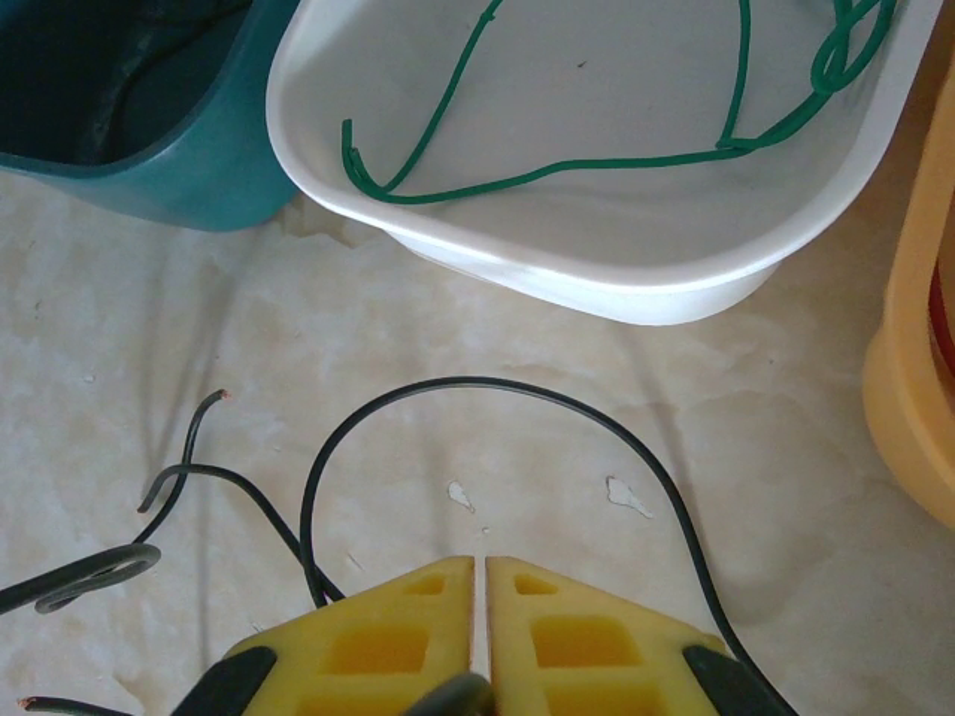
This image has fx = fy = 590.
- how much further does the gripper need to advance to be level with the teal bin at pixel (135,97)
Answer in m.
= 0.250
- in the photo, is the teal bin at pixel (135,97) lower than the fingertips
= no
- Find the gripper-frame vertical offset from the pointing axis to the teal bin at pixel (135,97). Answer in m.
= 0.066 up
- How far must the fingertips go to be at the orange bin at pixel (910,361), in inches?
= 3.4
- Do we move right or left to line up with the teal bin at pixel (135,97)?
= left
